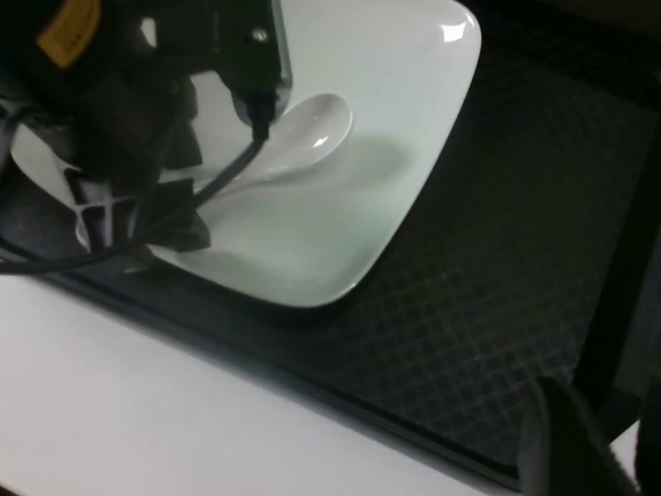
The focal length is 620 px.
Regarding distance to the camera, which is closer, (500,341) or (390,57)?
(500,341)

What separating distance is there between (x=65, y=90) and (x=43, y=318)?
7.05 inches

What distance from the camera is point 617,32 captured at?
0.413m

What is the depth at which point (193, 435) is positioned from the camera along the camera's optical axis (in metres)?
0.348

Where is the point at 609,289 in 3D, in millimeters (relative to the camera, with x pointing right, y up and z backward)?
(165, -25, -358)

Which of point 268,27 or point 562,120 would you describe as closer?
point 268,27

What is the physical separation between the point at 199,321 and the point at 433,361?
5.37 inches

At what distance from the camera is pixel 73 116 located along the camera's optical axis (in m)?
0.255

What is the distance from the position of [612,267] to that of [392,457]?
172 millimetres

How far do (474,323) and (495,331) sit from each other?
0.013m

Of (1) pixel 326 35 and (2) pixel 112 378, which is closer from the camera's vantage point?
(2) pixel 112 378

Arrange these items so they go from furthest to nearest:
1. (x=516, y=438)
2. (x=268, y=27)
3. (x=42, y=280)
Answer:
(x=42, y=280), (x=516, y=438), (x=268, y=27)

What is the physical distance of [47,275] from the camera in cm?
38.1

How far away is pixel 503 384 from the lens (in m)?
0.343

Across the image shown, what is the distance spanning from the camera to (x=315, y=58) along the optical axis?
1.377ft

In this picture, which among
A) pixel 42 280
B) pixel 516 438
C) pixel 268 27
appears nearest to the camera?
pixel 268 27

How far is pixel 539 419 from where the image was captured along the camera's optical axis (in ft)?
0.316

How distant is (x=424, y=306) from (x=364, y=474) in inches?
3.91

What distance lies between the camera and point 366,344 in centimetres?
35.7

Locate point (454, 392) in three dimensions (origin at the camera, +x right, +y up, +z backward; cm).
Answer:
(6.9, -8.1, -34.4)

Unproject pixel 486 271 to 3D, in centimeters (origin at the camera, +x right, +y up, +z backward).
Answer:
(9.4, -1.4, -36.9)

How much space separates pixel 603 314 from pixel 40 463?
0.322 m

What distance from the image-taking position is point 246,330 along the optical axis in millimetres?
364
